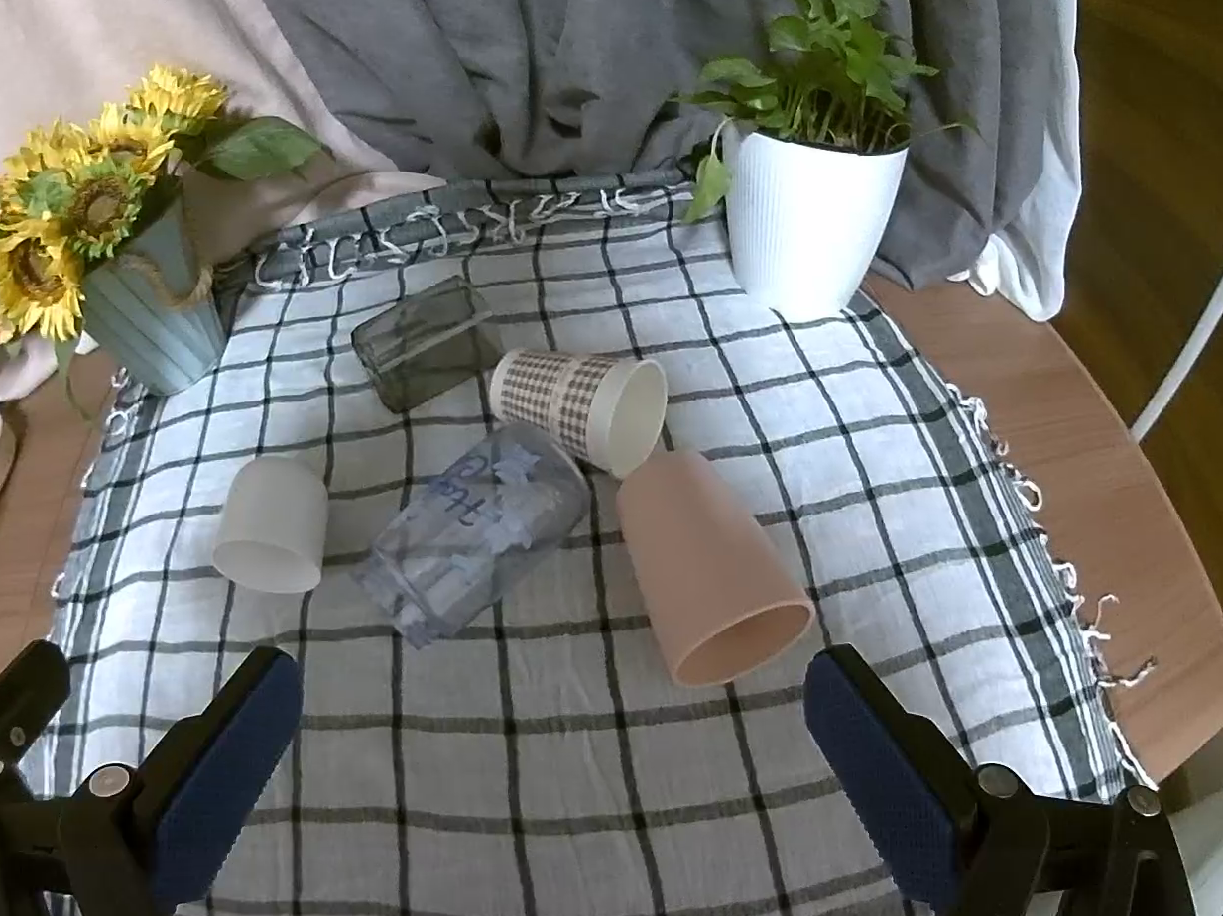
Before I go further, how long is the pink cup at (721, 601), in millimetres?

About 120 millimetres, I think.

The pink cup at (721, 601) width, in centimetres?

roughly 6.5 centimetres

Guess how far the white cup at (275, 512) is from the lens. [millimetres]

The white cup at (275, 512) sits about 317 millimetres away.

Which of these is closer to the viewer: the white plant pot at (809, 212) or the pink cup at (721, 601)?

The pink cup, I think.

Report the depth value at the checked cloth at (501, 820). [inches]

Approximately 10.3 inches.

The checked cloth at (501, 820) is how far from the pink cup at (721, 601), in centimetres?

It comes to 15.0 centimetres.

